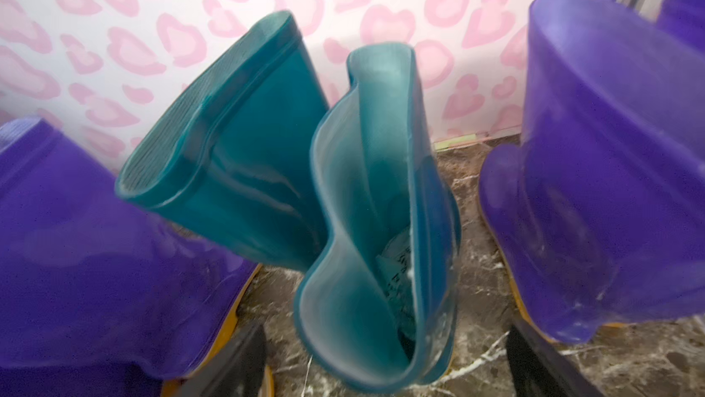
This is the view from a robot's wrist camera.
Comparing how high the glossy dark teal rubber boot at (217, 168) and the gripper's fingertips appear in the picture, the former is higher.
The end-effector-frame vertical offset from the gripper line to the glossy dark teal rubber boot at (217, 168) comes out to 16 millimetres up.
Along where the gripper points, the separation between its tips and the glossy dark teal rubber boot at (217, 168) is 90 millimetres.
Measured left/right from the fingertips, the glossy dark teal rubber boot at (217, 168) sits 102 millimetres to the left.
